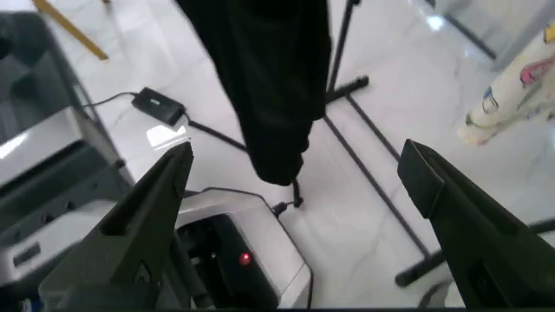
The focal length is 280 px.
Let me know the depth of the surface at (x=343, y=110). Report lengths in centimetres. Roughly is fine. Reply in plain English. The distance from the camera to the surface at (x=343, y=110) is 120 cm.
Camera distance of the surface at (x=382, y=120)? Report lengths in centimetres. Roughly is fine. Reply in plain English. Seen from the camera, the surface at (x=382, y=120) lies at a depth of 117 cm.
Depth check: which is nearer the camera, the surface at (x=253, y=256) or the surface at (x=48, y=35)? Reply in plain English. Between the surface at (x=253, y=256) and the surface at (x=48, y=35), the one that comes first in depth is the surface at (x=48, y=35).
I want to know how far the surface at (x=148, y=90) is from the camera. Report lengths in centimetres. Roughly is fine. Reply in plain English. The surface at (x=148, y=90) appears at a camera distance of 120 cm.
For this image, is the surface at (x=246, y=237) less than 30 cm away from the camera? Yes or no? No
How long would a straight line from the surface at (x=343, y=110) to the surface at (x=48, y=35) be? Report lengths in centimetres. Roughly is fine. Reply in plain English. The estimated distance from the surface at (x=48, y=35) to the surface at (x=343, y=110) is 101 cm.
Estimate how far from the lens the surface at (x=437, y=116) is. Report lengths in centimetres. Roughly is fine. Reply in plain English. The surface at (x=437, y=116) sits 117 cm from the camera.
